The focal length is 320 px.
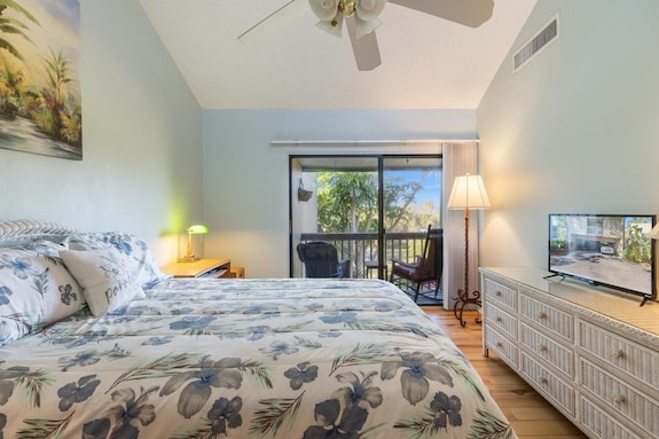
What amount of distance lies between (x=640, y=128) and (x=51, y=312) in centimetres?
305

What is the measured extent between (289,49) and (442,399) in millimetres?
3198

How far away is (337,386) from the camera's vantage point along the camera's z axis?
93cm

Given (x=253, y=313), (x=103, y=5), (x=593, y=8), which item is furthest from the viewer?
(x=103, y=5)

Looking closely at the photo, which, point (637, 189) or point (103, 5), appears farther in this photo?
point (103, 5)

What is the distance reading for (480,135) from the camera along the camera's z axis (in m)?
3.71

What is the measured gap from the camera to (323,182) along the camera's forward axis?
4.08 metres

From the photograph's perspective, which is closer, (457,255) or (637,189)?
(637,189)

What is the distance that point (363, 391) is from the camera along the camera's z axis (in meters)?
0.92

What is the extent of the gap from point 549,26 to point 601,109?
946mm

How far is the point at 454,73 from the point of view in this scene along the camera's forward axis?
130 inches

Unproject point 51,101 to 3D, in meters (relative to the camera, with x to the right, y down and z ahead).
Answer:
(-1.63, -0.69, 1.91)

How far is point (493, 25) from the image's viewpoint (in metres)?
2.80

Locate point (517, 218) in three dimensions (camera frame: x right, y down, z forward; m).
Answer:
(1.77, -0.01, 2.92)

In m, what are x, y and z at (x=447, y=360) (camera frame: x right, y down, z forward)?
(0.39, 0.46, 1.03)

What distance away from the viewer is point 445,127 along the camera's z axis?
151 inches

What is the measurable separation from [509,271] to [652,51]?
1.56 metres

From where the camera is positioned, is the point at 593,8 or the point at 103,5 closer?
the point at 593,8

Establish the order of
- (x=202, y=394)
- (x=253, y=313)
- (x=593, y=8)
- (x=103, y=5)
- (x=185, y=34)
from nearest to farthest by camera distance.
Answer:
(x=202, y=394)
(x=253, y=313)
(x=593, y=8)
(x=103, y=5)
(x=185, y=34)

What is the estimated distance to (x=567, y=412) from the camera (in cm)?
160

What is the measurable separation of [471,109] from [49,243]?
4093mm

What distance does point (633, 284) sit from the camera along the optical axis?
1562 mm

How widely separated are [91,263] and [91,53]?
1.57 metres
